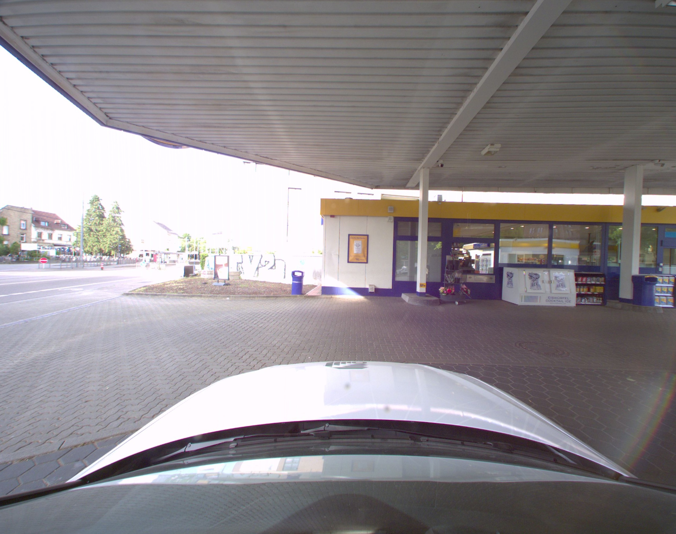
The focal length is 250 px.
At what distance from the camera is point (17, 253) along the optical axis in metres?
38.6

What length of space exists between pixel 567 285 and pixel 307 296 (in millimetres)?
8667

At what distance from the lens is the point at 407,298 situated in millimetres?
8361

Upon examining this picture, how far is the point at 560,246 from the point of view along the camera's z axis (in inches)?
533

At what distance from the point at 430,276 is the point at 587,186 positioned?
7.78 metres

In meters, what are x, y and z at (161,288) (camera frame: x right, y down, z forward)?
(-8.59, 1.08, 12.01)

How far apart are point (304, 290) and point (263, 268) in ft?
22.3

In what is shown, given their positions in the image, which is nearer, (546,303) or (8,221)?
(546,303)

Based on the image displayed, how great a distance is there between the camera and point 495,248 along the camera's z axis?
9.21m

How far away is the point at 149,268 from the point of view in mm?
34648

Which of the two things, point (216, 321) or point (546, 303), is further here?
point (546, 303)

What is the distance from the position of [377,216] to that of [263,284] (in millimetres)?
8134

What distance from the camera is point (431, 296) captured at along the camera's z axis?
8.33 meters

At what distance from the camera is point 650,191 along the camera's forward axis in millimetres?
10454

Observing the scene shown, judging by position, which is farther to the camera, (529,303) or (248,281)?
(248,281)

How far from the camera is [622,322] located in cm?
643

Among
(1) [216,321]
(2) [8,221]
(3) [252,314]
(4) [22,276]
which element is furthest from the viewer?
(2) [8,221]

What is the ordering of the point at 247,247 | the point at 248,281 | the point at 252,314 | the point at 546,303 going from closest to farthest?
the point at 252,314 → the point at 546,303 → the point at 248,281 → the point at 247,247

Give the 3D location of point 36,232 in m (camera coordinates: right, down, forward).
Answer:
(-75.94, -8.01, 62.71)

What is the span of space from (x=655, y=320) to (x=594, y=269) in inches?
114

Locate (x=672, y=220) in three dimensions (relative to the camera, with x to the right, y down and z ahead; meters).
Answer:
(11.58, -1.56, 8.88)

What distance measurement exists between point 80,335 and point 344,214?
299 inches

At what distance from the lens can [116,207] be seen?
64763 millimetres
